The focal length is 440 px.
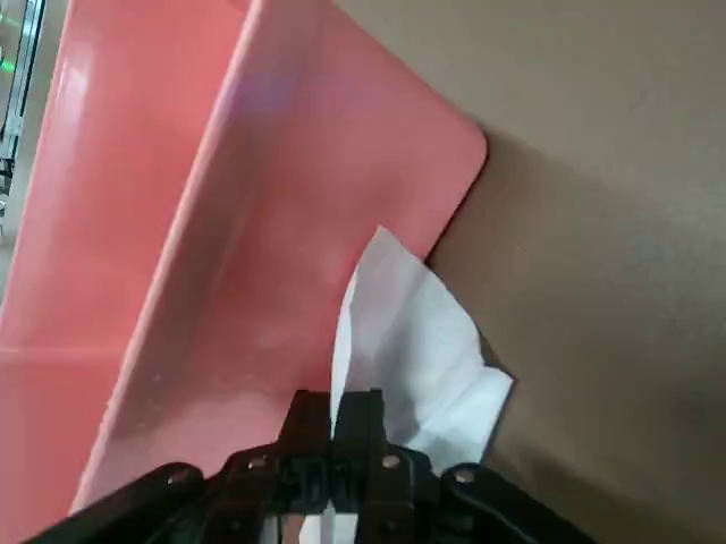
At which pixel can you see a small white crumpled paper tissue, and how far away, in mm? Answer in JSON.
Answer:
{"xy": [414, 357], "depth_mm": 165}

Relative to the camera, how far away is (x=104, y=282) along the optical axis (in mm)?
345

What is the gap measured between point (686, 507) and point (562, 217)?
3.34 inches

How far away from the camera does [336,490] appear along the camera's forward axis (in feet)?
0.372

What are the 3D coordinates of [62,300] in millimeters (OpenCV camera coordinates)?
(-233, 19, 334)

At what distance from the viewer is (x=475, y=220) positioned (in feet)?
0.531

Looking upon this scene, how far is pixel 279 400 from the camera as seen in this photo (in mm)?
168

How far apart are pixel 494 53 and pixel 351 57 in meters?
0.086

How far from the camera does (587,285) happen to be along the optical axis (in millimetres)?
132

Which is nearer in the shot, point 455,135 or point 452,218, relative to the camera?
point 455,135

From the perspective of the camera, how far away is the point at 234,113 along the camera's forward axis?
91mm

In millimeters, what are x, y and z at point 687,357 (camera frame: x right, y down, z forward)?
(83, 21, 112)

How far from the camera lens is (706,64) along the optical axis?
0.383 feet

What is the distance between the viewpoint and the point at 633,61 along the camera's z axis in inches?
5.09

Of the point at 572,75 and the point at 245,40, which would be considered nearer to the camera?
the point at 245,40

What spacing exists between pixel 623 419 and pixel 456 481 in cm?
5.8

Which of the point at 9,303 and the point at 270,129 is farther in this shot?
the point at 9,303

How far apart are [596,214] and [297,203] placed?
0.089m
